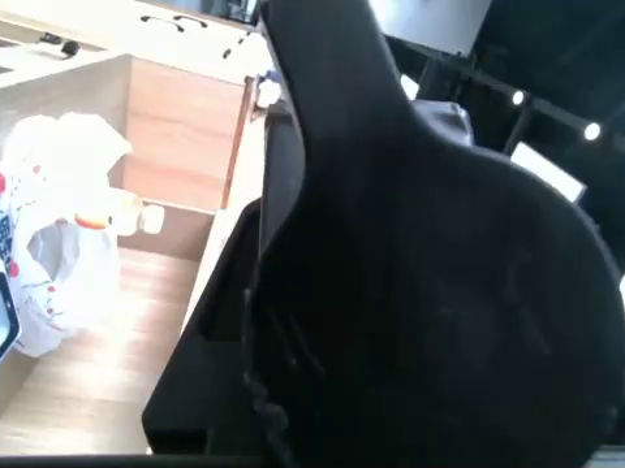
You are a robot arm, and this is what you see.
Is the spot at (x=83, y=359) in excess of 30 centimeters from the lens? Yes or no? Yes
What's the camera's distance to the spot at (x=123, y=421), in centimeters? 65.9 centimeters
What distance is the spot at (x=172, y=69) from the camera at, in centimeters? 91.2 centimeters
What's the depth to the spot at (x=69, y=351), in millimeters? 749 millimeters
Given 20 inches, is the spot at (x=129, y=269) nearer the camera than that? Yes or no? No
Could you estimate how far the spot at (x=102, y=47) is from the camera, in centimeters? 87.9 centimeters
